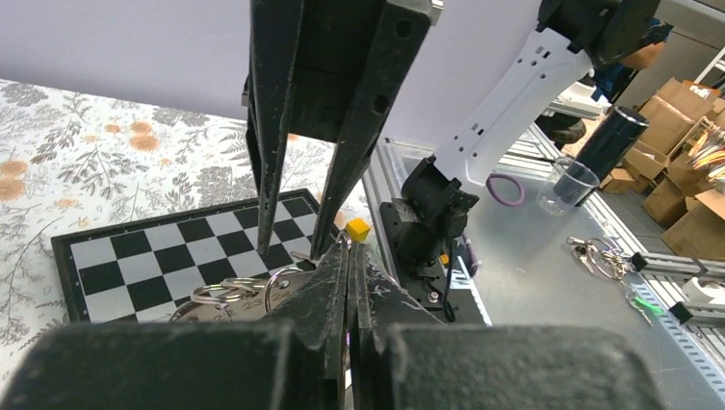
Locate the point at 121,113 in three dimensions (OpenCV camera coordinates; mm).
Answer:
(-384, -147, 651)

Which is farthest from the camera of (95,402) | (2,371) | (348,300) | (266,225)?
(2,371)

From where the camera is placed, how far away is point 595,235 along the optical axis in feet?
2.679

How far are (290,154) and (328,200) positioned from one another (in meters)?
0.535

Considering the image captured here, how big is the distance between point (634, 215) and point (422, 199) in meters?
2.929

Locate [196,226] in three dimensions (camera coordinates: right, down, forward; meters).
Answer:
(-0.202, 0.026, 0.501)

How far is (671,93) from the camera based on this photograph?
3.309 m

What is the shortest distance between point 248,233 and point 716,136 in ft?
12.195

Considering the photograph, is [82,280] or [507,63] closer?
[82,280]

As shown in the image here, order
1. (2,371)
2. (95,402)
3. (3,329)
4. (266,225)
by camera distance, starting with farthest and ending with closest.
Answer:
1. (3,329)
2. (2,371)
3. (266,225)
4. (95,402)

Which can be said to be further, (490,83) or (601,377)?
(490,83)

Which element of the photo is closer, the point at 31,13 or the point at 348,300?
the point at 348,300

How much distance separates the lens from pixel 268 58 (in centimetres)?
17.1

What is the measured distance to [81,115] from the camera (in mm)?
619

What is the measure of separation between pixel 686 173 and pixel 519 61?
10.165ft

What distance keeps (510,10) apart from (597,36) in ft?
1.156

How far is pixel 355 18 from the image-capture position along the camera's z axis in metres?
0.177

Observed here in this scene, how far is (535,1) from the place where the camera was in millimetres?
714

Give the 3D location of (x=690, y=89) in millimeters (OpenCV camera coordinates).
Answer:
(2563, -907, 3204)

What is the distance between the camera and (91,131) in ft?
1.966

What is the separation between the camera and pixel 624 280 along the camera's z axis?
0.728m

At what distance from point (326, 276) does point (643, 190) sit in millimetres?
3737

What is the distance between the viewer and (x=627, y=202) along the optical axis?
2.950m
